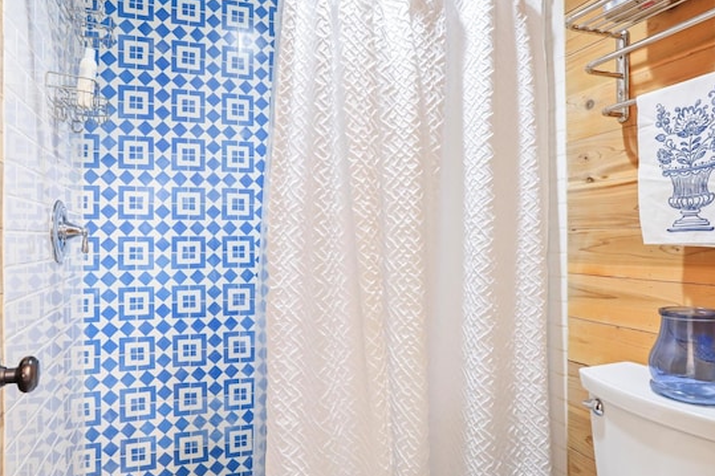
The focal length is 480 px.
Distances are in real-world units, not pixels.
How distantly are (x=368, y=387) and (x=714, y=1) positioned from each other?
4.25 feet

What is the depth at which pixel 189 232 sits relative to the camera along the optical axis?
2.04 m

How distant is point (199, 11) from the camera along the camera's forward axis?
6.73 ft

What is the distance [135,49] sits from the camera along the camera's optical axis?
1965 millimetres

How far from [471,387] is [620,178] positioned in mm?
752

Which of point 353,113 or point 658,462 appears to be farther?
point 353,113

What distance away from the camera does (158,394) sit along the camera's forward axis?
2.00m

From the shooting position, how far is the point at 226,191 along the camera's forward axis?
82.2 inches

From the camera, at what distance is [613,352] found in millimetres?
1410

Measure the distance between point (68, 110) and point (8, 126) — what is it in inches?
27.8

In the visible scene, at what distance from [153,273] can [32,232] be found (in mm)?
909

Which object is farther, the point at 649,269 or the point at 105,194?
the point at 105,194

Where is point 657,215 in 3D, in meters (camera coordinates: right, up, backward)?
(0.71, 0.05, -1.17)

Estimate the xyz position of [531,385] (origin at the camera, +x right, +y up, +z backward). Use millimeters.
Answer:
(545, -462, -1527)

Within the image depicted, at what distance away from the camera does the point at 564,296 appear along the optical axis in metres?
1.60

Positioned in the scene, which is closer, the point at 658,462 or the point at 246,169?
the point at 658,462

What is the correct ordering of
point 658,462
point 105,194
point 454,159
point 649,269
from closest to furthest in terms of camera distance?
point 658,462 < point 649,269 < point 454,159 < point 105,194

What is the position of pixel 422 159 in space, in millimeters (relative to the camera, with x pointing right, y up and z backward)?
(192, 232, -1434)

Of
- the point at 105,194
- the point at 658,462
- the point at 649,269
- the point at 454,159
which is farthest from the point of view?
the point at 105,194

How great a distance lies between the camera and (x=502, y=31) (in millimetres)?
1577

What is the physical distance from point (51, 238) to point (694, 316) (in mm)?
1576

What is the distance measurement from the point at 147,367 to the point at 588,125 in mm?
1880

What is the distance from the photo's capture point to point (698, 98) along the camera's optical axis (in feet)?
3.52
